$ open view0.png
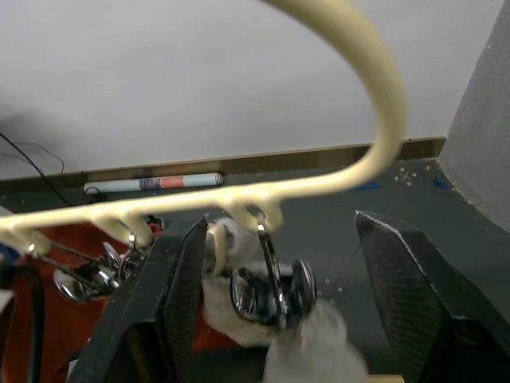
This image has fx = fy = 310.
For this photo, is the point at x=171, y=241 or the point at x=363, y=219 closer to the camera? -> point at x=171, y=241
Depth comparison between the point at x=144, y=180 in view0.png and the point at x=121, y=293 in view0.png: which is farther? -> point at x=144, y=180 in view0.png
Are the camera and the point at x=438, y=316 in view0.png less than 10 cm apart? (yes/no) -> Yes
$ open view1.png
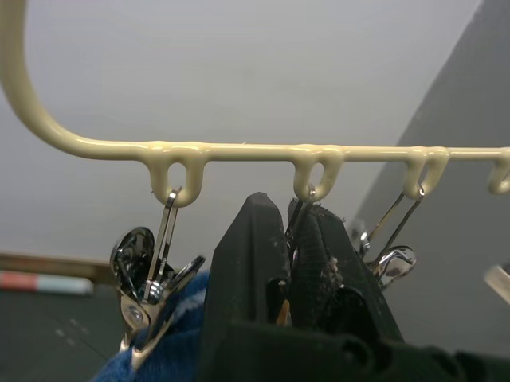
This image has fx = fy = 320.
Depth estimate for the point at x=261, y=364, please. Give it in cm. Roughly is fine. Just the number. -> 5
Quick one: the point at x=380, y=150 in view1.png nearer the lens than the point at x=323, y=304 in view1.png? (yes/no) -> No
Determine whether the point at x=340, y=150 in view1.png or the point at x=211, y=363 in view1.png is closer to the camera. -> point at x=211, y=363 in view1.png
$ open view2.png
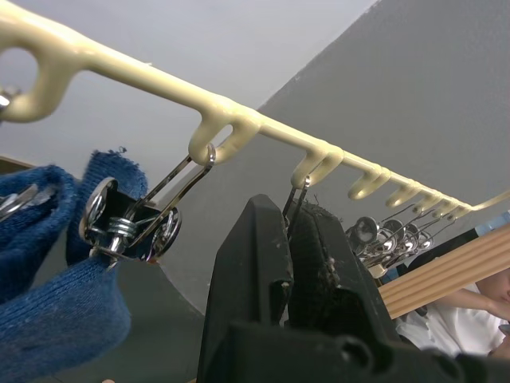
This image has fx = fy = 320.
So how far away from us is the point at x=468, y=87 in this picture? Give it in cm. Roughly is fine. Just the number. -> 64
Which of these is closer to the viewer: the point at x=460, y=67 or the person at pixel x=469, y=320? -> point at x=460, y=67
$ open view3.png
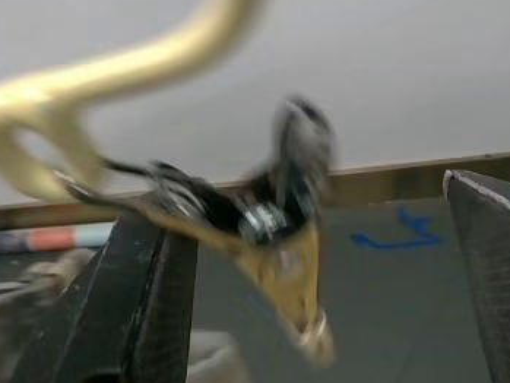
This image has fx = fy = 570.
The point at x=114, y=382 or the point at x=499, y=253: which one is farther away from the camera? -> point at x=499, y=253
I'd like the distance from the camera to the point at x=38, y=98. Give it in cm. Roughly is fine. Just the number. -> 7
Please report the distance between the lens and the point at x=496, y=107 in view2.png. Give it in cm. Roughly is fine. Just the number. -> 60
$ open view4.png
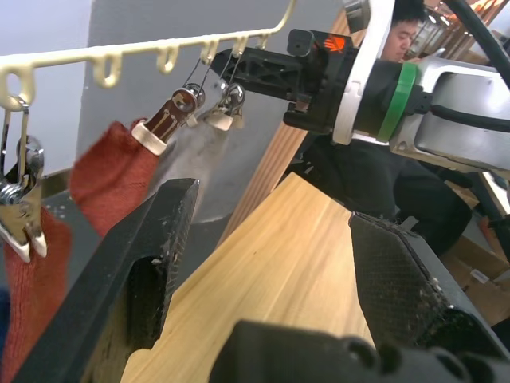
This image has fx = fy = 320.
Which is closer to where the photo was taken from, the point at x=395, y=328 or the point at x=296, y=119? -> point at x=395, y=328
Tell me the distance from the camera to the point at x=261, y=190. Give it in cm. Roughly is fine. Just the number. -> 64
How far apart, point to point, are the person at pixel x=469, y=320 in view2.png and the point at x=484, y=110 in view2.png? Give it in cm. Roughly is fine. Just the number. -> 67
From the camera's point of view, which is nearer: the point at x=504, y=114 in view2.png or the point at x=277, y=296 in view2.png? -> point at x=277, y=296 in view2.png
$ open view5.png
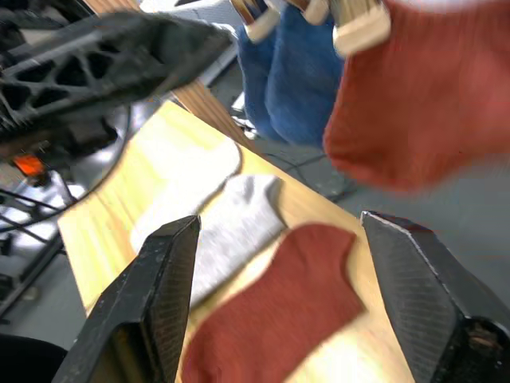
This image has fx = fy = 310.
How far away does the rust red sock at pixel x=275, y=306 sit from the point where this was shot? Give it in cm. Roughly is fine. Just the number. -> 28
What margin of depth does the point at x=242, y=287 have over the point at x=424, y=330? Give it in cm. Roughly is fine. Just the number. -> 25
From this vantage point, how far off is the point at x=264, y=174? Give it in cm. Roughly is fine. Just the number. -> 36
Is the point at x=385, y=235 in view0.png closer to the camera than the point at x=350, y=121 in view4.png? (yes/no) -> Yes
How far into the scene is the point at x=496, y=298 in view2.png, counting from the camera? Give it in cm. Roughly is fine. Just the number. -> 91
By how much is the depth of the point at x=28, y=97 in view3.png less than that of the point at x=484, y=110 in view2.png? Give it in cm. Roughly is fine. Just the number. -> 55
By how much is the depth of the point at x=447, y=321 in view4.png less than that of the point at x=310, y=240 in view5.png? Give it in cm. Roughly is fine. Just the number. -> 24
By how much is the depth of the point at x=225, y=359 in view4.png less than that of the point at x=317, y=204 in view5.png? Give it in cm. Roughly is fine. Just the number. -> 28
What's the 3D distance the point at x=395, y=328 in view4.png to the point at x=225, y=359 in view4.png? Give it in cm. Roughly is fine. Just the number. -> 5
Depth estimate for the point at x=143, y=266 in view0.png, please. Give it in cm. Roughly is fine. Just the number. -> 7
